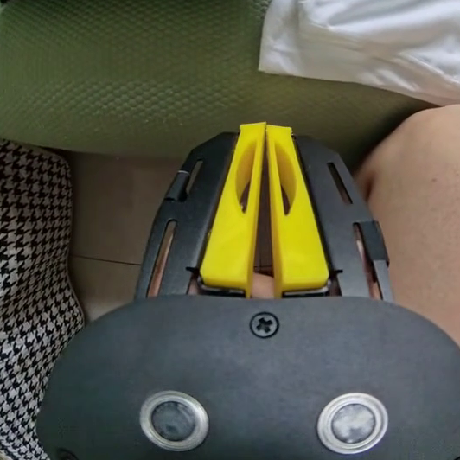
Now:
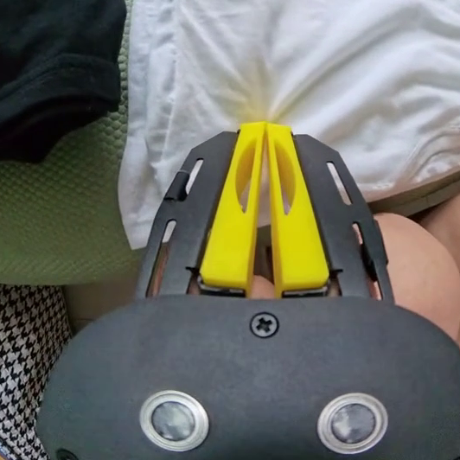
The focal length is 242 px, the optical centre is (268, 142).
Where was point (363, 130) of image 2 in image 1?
[445, 39]
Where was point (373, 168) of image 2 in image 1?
[453, 67]
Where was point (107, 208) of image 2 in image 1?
[239, 39]
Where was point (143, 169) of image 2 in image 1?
[289, 11]
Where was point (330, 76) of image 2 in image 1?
[423, 0]
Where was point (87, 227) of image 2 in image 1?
[209, 53]
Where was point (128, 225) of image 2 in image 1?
[263, 48]
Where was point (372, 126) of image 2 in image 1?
[450, 40]
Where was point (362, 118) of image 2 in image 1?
[444, 32]
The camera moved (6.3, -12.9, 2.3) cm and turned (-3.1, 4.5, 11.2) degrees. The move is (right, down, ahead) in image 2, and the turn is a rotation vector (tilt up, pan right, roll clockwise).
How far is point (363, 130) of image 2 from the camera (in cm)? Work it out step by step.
Same point in image 1: (445, 39)
Lens distortion: too large to triangulate
Depth by eye ~ 16.7 cm
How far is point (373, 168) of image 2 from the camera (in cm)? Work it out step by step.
Same point in image 1: (453, 67)
Lens distortion: too large to triangulate
Depth by eye ~ 16.7 cm
